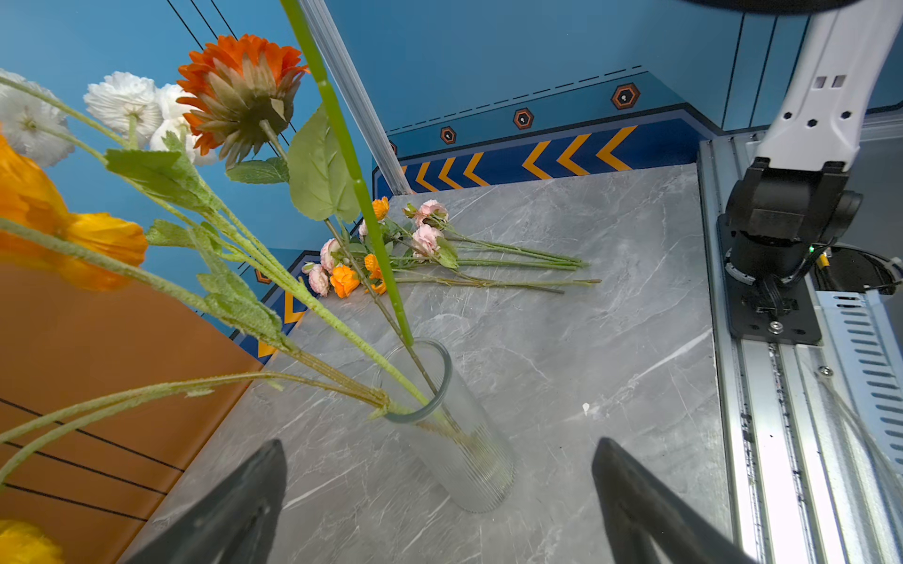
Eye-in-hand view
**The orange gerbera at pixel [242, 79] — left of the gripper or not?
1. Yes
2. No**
1

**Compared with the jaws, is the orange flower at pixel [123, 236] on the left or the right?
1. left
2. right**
1

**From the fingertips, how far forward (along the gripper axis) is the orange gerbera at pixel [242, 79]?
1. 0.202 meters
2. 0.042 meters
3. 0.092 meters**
1

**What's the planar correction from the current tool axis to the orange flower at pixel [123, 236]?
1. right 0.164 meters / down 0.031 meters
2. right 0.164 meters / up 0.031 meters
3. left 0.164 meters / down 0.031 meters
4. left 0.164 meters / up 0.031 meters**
4

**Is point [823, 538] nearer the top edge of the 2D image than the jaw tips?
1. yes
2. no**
2

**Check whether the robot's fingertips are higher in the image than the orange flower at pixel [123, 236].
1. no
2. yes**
1

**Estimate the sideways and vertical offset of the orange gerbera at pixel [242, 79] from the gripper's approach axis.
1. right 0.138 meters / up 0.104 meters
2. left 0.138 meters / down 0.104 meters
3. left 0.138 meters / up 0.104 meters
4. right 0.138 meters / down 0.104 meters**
3

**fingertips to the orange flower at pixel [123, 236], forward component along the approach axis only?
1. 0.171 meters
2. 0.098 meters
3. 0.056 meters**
2

